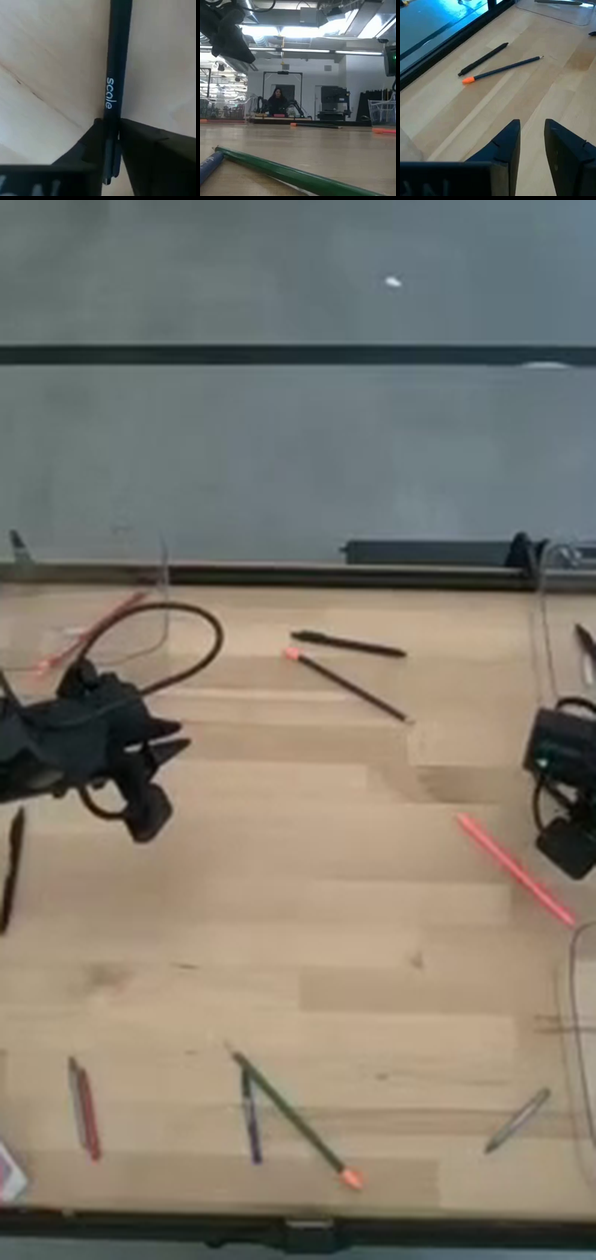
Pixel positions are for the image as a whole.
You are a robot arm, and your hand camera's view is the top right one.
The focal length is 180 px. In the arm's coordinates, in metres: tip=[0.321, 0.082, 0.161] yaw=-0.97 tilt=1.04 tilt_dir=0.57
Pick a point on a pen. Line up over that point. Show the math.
Pen: at (483, 58)
Going straight down, the gripper lands at: (517, 192)
Offset right in the image ≈ -0.078 m
Offset up in the image ≈ 0.263 m
Image right, in the arm's axes = (cos(yaw), sin(yaw)) = (cos(-0.97), sin(-0.97)) = (0.565, -0.825)
Image up, in the arm's axes = (-sin(yaw), cos(yaw)) = (0.825, 0.565)
Move = offset right × image right + offset up × image up = -0.078 × (0.565, -0.825) + 0.263 × (0.825, 0.565) = (0.173, 0.213) m
New position = tip + move = (0.321, 0.082) + (0.173, 0.213) = (0.494, 0.295) m
Length of the move = √(0.173² + 0.213²) = 0.274 m
Lined up to begin with (within 0.02 m)? 0.274 ≥ 0.02, so no
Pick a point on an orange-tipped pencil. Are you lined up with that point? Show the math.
Orange-tipped pencil: at (503, 69)
Going straight down, the gripper lands at: (517, 192)
Offset right in the image ≈ -0.031 m
Offset up in the image ≈ 0.232 m
Image right, in the arm's axes = (cos(yaw), sin(yaw)) = (cos(-0.97), sin(-0.97)) = (0.565, -0.825)
Image up, in the arm's axes = (-sin(yaw), cos(yaw)) = (0.825, 0.565)
Move = offset right × image right + offset up × image up = -0.031 × (0.565, -0.825) + 0.232 × (0.825, 0.565) = (0.174, 0.157) m
New position = tip + move = (0.321, 0.082) + (0.174, 0.157) = (0.495, 0.239) m
Length of the move = √(0.174² + 0.157²) = 0.234 m
Lined up (within 0.02 m)? 0.234 ≥ 0.02, so no
